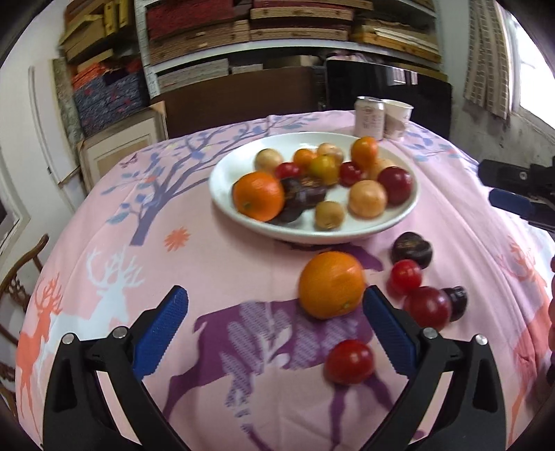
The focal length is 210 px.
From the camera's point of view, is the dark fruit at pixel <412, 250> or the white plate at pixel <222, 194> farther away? The white plate is deeper.
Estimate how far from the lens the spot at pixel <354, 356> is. 9.9 cm from the camera.
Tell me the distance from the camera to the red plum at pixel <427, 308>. I'd estimate 10.4 cm.
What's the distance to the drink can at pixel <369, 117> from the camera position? The drink can at pixel <369, 117> sits about 35.1 cm away.
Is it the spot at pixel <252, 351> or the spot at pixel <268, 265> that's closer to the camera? The spot at pixel <252, 351>, I think.
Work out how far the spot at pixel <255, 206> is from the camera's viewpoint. 17.3 cm or so.
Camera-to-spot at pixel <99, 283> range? That's 17.3 cm.
